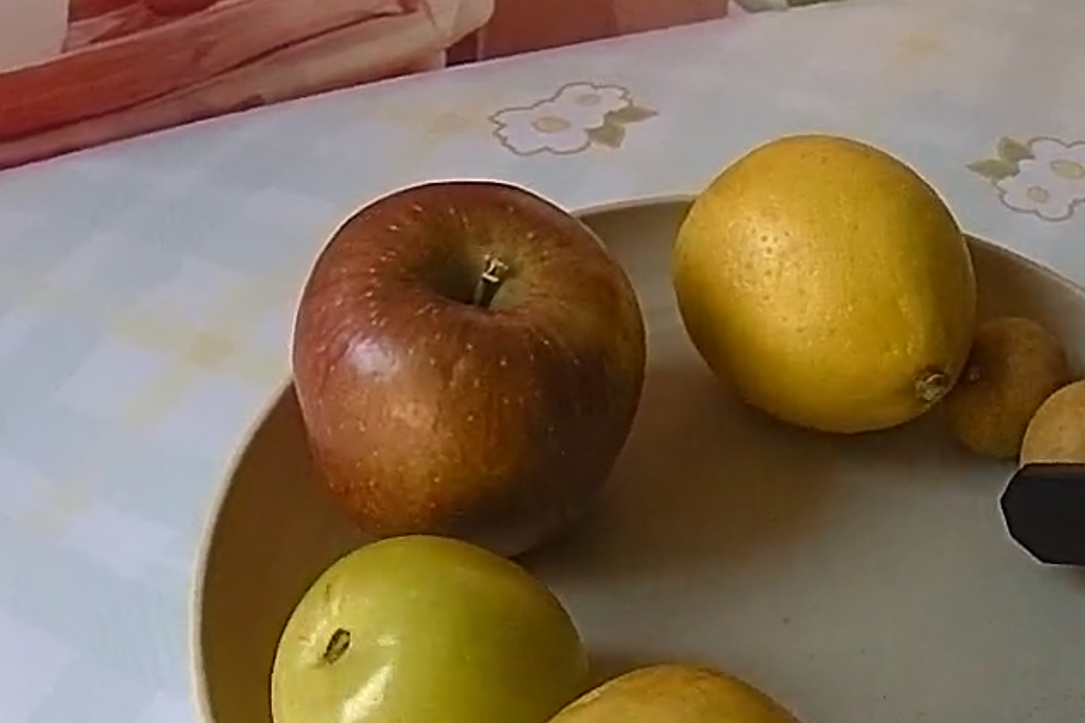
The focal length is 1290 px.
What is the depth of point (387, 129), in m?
0.344
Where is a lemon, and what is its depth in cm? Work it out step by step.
Pixel: (824, 270)
Endpoints: (674, 284), (974, 284)
Apparent size = 974 - 674 = 300 px
Actual size ≈ 5.7 cm
Depth = focal length * actual size / apparent size = 1290 * 5.7 / 300 = 24.5 cm
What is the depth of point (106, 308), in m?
0.287
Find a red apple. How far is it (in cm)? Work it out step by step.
Pixel: (472, 340)
Endpoints: (294, 341), (641, 388)
Apparent size = sqrt((641 - 294)^2 + (388 - 341)^2) = 350 px
Actual size ≈ 5.9 cm
Depth = focal length * actual size / apparent size = 1290 * 5.9 / 350 = 21.7 cm
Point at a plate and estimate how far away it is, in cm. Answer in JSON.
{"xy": [851, 578], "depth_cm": 23.6}
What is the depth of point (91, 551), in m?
0.237
